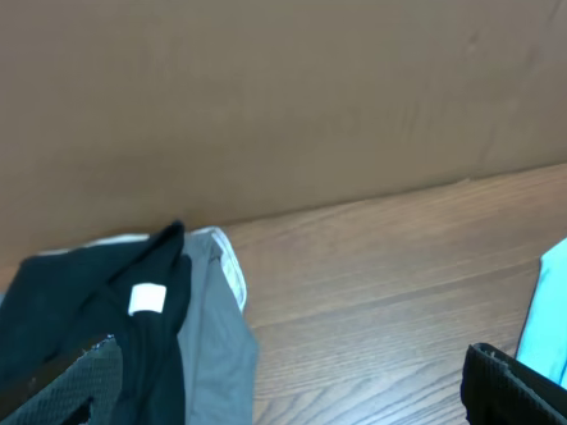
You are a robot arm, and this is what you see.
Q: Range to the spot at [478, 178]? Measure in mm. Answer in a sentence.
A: The distance between the lens and the spot at [478, 178] is 665 mm.
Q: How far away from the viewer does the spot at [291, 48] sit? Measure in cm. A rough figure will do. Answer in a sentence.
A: The z-distance from the camera to the spot at [291, 48] is 41 cm.
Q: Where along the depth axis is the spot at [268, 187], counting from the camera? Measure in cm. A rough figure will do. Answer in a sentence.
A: The camera is separated from the spot at [268, 187] by 58 cm.
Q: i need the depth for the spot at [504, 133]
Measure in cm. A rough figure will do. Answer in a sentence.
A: The camera sees the spot at [504, 133] at a depth of 60 cm.
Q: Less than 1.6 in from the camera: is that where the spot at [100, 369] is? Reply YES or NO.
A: NO
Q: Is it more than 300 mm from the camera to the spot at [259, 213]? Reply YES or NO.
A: YES
